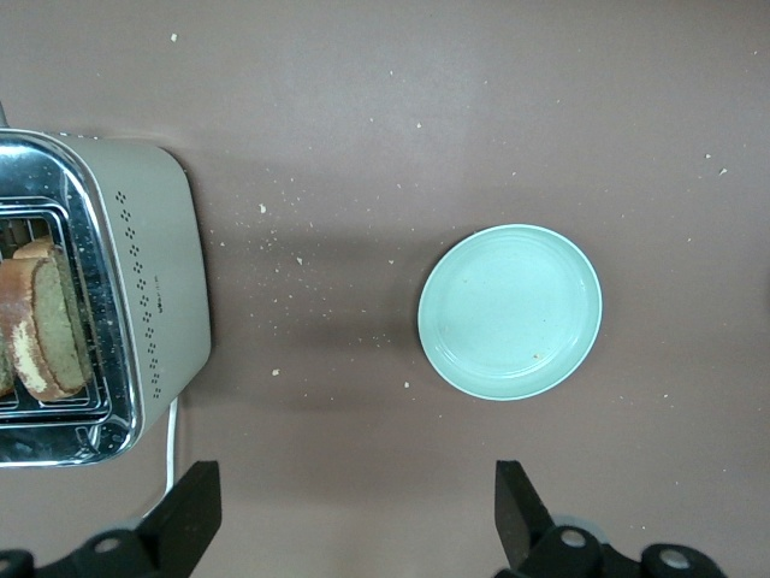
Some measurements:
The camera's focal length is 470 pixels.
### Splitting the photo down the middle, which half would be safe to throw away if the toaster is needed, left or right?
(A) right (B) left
A

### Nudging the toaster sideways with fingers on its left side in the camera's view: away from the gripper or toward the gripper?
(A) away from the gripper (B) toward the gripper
B

